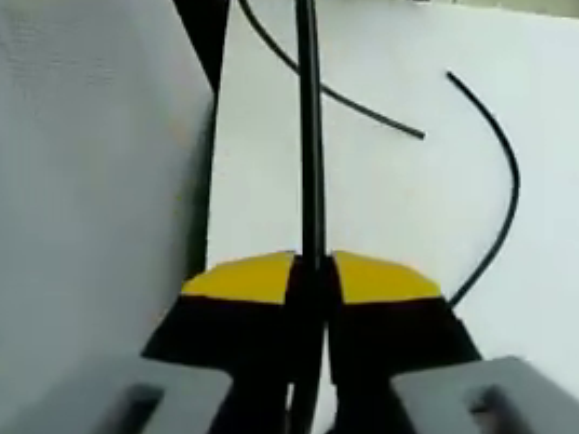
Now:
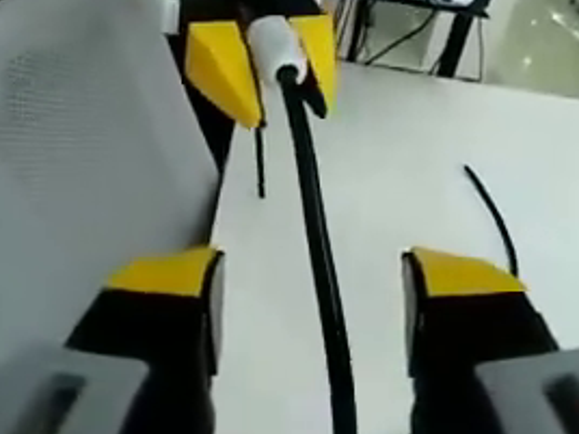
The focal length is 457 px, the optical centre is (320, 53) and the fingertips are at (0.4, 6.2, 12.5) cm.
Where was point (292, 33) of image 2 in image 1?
out of view
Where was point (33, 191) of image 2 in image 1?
[39, 102]
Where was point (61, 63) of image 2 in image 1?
out of view
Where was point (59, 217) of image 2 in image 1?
[67, 123]
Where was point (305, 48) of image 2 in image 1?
out of view
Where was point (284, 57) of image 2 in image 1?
out of view
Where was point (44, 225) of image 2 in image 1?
[53, 131]
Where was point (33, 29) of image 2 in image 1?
out of view
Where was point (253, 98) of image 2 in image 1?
out of view
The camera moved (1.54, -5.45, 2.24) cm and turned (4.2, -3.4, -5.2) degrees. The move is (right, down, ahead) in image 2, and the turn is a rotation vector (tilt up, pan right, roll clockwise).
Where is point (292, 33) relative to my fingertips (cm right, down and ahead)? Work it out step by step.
Match in image 1: out of view, so can't triangulate
Depth by eye ≈ 17.6 cm
Right of the camera = (x − centre x) × depth ÷ focal length = (292 − 320) × 17.6 ÷ 457 = -1.1 cm
Down from the camera = (y − centre y) × depth ÷ focal length = (33 − 53) × 17.6 ÷ 457 = -0.8 cm
Offset = (right, down, depth) − fingertips = (-1.1, -0.8, 17.6) − (0.4, 6.2, 12.5) = (-1.5, -7.0, 5.1) cm
Between the fingers? no
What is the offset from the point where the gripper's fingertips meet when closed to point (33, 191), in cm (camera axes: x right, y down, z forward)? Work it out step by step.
Match in image 1: (39, 102)
Lens distortion: too large to triangulate
Depth by eye ≈ 22.2 cm
Right of the camera ≈ -17.0 cm
Down from the camera ≈ 8.1 cm
Offset = (right, down, depth) − fingertips = (-17.0, 8.1, 22.2) − (0.4, 6.2, 12.5) = (-17.4, 1.9, 9.7) cm
Between the fingers? no
